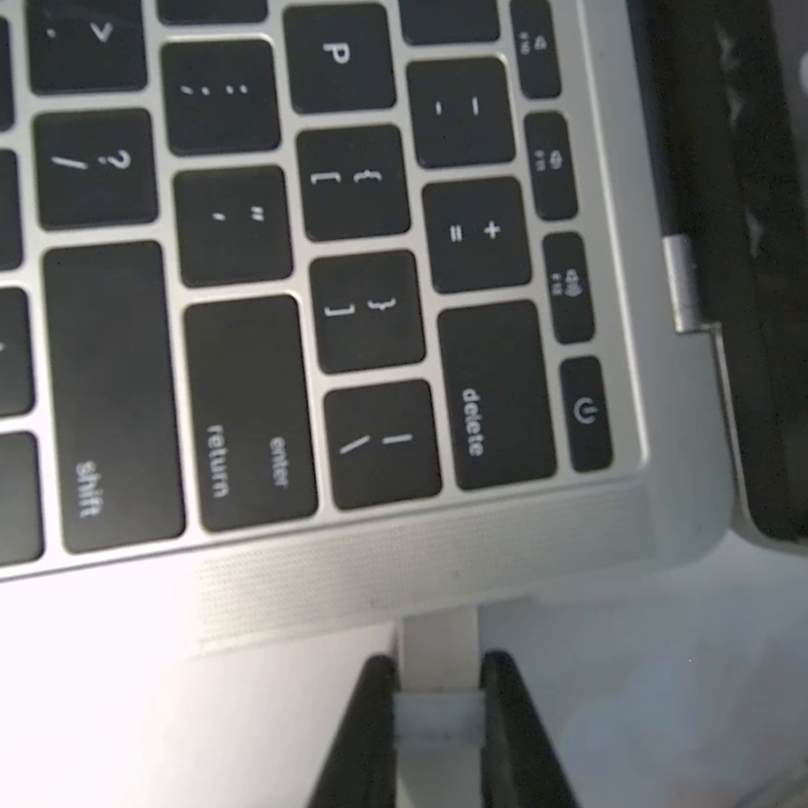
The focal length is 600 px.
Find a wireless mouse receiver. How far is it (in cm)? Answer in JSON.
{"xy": [438, 633], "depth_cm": 9.1}
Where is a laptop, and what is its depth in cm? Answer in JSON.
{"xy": [394, 550], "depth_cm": 8.8}
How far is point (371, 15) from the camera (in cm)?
9.2
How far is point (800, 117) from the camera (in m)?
0.09
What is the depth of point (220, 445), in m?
0.08
